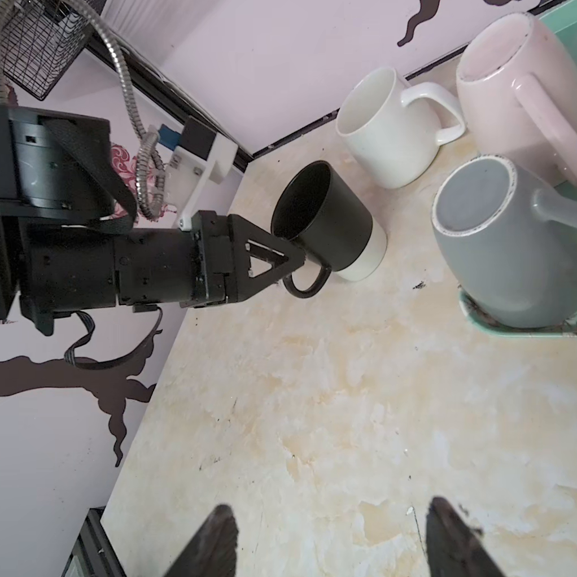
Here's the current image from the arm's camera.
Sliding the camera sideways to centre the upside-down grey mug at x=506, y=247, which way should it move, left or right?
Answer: Right.
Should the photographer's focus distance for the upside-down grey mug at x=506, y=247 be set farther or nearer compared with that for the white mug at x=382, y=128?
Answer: Nearer.
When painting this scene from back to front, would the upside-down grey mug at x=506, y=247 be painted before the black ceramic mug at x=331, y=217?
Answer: No.
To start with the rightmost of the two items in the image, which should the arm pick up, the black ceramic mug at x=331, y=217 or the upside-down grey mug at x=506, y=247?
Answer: The upside-down grey mug.
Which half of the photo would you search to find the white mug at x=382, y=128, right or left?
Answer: Right.
